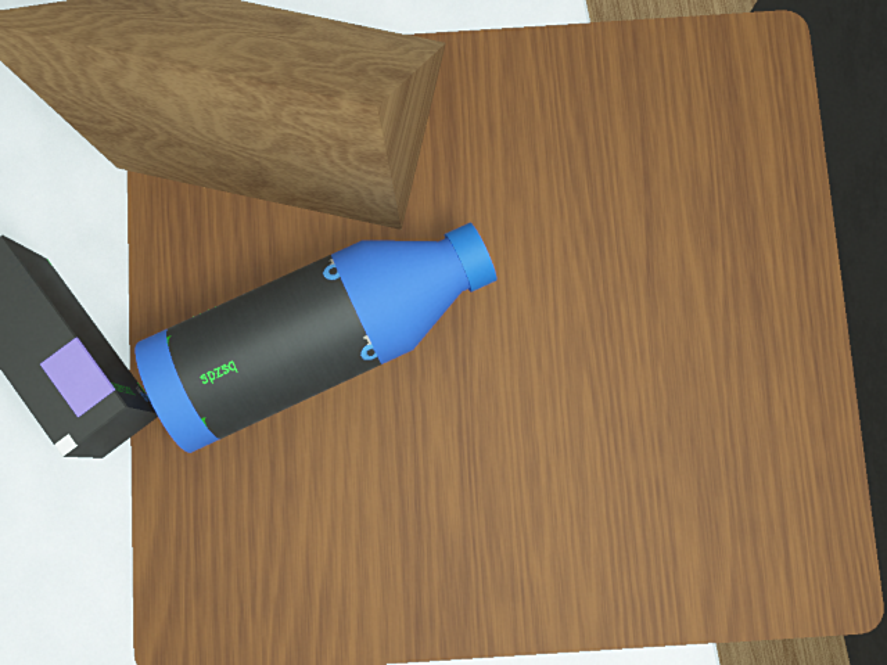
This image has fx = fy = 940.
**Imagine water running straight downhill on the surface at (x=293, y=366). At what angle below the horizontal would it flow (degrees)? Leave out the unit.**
35

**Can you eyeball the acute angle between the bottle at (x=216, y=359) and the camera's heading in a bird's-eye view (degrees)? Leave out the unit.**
68

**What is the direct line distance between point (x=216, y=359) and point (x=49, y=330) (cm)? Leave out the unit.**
7.8

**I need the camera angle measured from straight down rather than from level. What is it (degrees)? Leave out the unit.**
9

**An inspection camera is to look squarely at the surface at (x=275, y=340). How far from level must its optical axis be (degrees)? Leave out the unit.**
84

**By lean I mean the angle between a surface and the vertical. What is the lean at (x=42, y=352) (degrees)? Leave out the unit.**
90

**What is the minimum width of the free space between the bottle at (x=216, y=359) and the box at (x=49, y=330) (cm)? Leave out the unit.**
1.2

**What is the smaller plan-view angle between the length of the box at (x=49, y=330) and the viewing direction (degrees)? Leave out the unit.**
35

